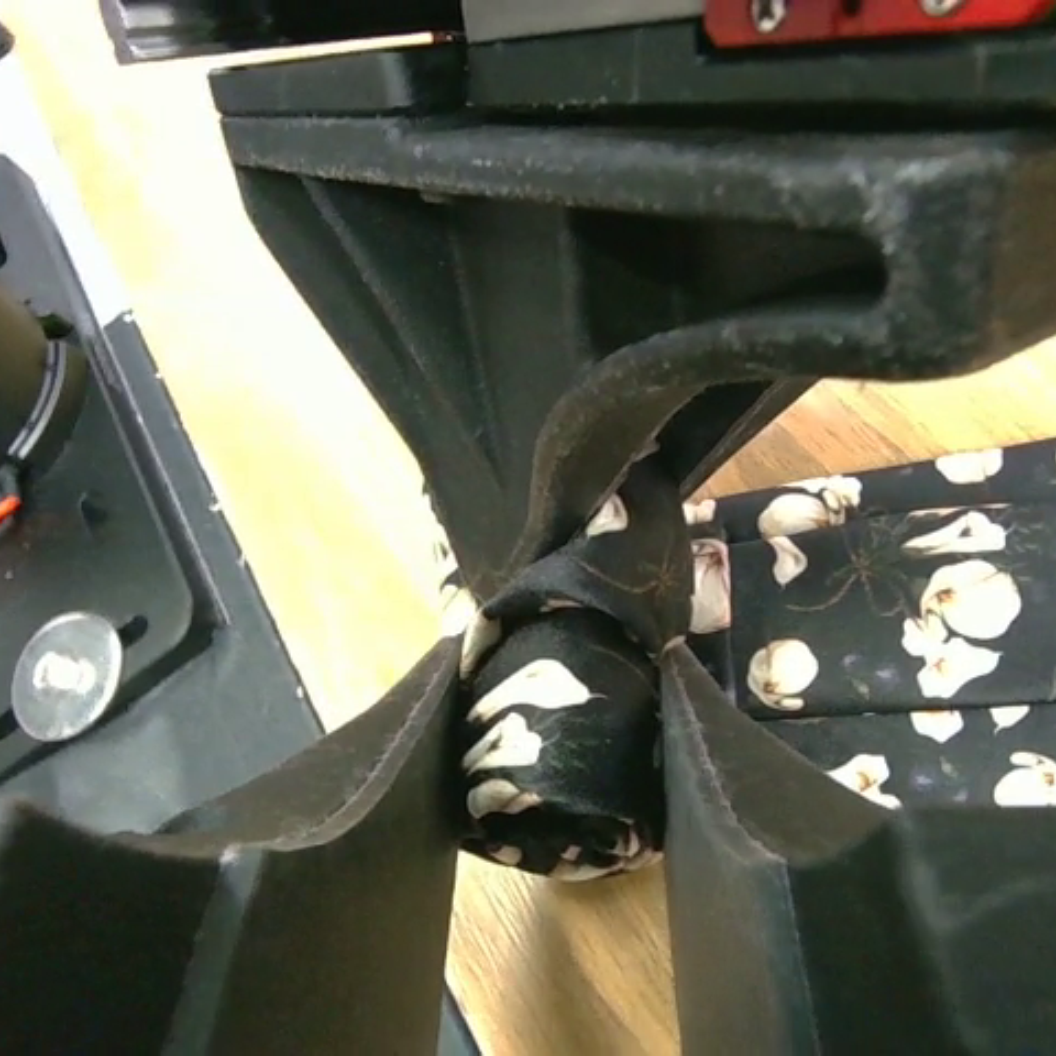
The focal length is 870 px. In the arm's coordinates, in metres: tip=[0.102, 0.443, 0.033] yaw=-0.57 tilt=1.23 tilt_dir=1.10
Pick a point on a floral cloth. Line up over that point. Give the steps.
Floral cloth: at (1035, 625)
Spot straight below the gripper: (558, 646)
Gap right in the image ≈ 0.080 m
Gap up in the image ≈ 0.003 m
Image right, in the arm's axes = (cos(yaw), sin(yaw)) = (cos(-0.57), sin(-0.57)) = (0.842, -0.540)
Image up, in the arm's axes = (-sin(yaw), cos(yaw)) = (0.540, 0.842)
Move = gap right × image right + gap up × image up = 0.080 × (0.842, -0.540) + 0.003 × (0.540, 0.842) = (0.069, -0.041) m
New position = tip + move = (0.102, 0.443) + (0.069, -0.041) = (0.171, 0.402) m
Distance to move = √(0.069² + (-0.041)²) = 0.080 m
Lined up before moving (within 0.02 m)? 0.080 ≥ 0.02, so no
